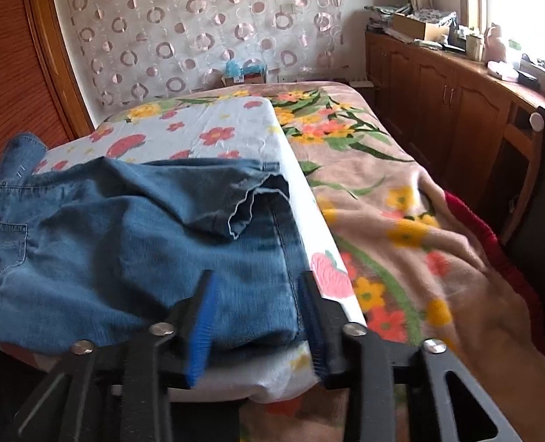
In camera coordinates, point (296,37) has a depth of 66.2 inches.
From where the picture was taken, point (95,70) is about 65.7 inches away.
Of point (402,31) and point (318,317), the one sitting further away is point (402,31).
By my estimate, point (168,253) is 7.4 inches from the camera.
The camera's distance to point (140,294) comes out to 6.6 inches.
From where the picture was taken, point (49,287) is about 6.7 inches away.
The straight-line distance between point (318,317) and point (402,31) is 72.8 inches.
